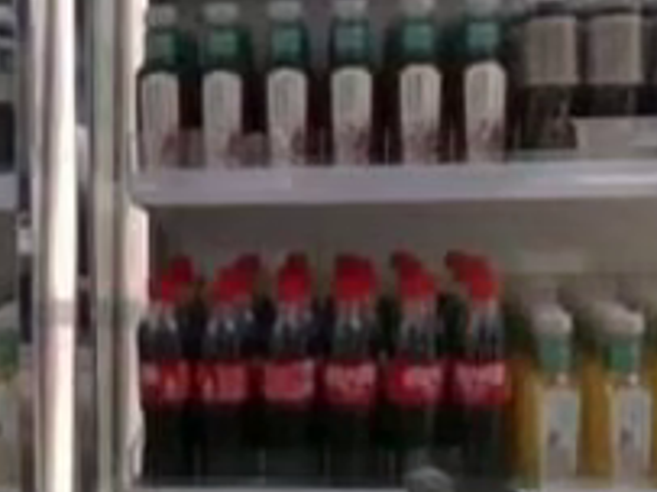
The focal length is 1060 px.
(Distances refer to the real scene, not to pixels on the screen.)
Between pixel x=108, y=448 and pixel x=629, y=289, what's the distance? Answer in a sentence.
Measured in 3D, the distance from pixel x=108, y=448 to pixel x=629, y=289 is 67.0 cm.
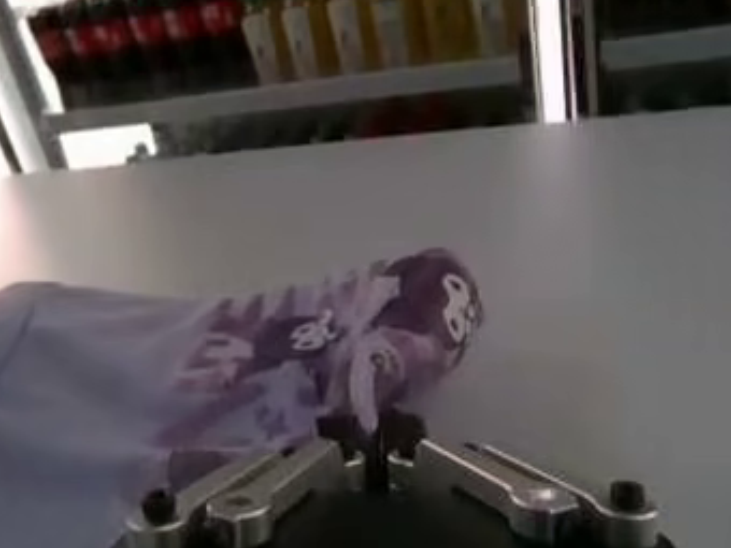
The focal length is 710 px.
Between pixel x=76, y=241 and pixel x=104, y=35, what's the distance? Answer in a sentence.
Measured in 3D, the distance from pixel x=76, y=241 to pixel x=104, y=35 is 81.1 cm.
